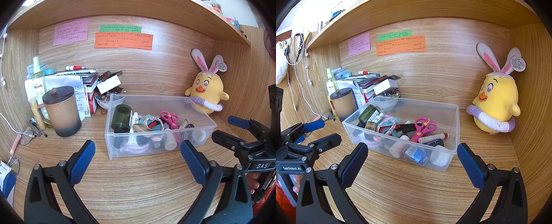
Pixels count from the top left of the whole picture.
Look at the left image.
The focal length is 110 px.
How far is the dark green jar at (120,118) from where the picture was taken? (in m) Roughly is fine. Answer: 0.22 m
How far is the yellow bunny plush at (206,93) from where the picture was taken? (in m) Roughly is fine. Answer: 0.33 m
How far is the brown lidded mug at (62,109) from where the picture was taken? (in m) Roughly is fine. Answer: 0.19 m
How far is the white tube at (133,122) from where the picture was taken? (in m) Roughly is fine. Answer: 0.23 m
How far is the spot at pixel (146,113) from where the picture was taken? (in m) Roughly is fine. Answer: 0.35 m
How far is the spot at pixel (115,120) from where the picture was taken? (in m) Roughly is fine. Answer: 0.21 m
